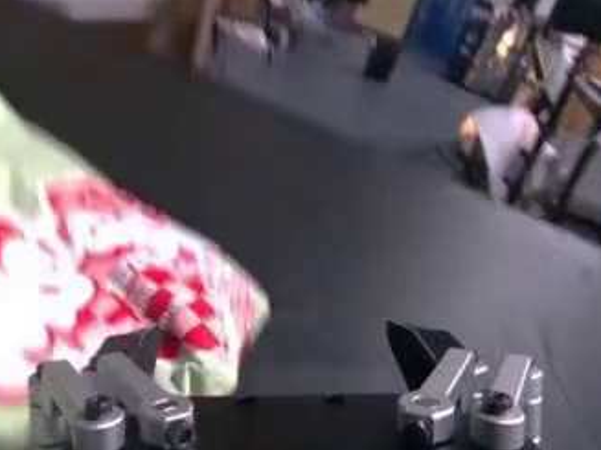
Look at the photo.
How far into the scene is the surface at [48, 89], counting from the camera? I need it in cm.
49.1 cm, roughly.

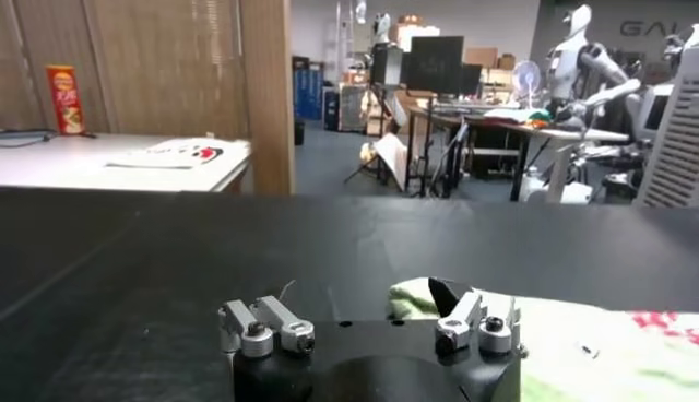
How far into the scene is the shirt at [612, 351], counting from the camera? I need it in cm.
25.1 cm, roughly.

